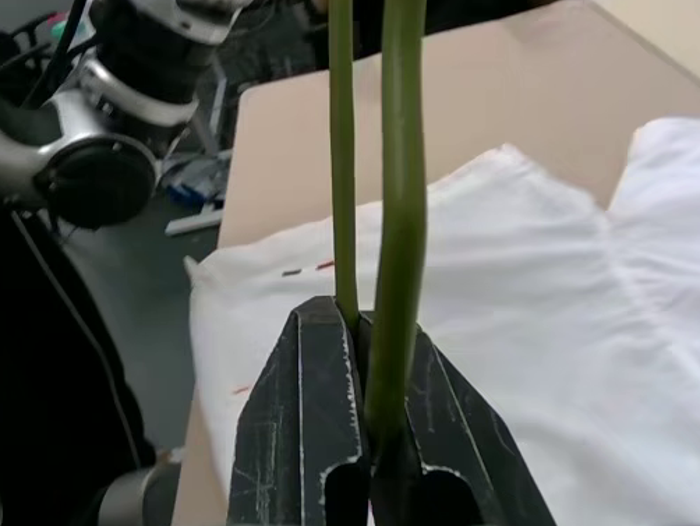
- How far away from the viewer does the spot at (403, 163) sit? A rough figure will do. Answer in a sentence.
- The depth is 2 inches.
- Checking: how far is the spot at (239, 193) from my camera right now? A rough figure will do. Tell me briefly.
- Looks like 19 inches.
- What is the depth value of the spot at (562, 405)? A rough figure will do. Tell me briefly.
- 10 inches, roughly.
